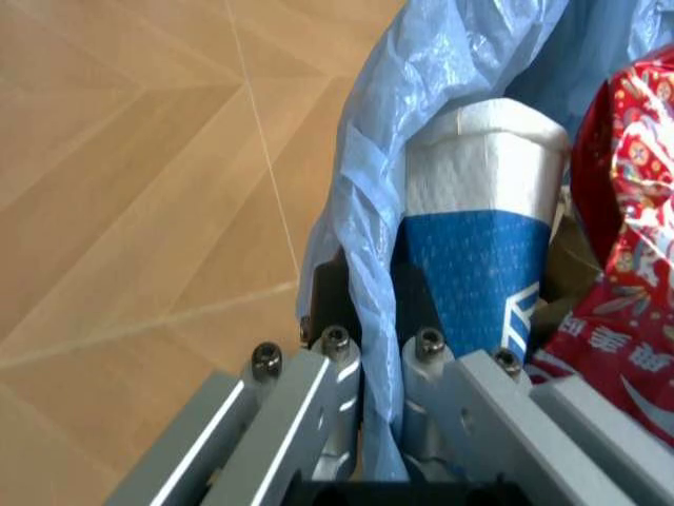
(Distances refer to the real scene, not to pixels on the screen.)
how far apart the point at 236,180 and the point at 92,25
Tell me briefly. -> 0.46 m
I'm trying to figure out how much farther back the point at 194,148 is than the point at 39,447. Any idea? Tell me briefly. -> by 0.25 m
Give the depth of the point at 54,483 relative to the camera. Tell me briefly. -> 0.37 m.
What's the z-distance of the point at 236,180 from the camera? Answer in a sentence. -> Its depth is about 0.62 m.
